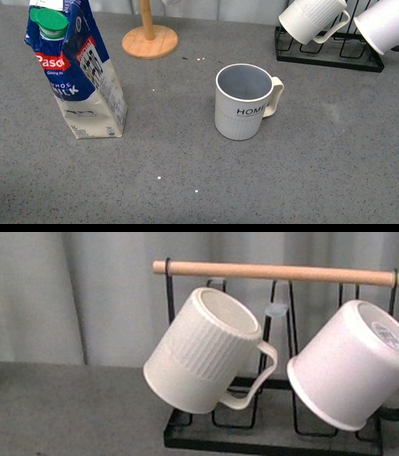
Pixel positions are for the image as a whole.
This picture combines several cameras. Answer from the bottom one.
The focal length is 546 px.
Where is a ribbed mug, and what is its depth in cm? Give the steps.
Location: (207, 355)
Endpoints: (179, 410), (247, 309)
Size in pixels = sqrt((247 - 179)^2 + (410 - 309)^2) = 122 px
Real size: about 11.7 cm
Distance from the camera = focal length * real size / size in pixels = 546 * 11.7 / 122 = 52.4 cm
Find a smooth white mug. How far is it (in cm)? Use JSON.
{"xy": [355, 369], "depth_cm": 46.4}
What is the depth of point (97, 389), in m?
0.67
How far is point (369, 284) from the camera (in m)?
0.52
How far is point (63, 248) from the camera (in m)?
0.65
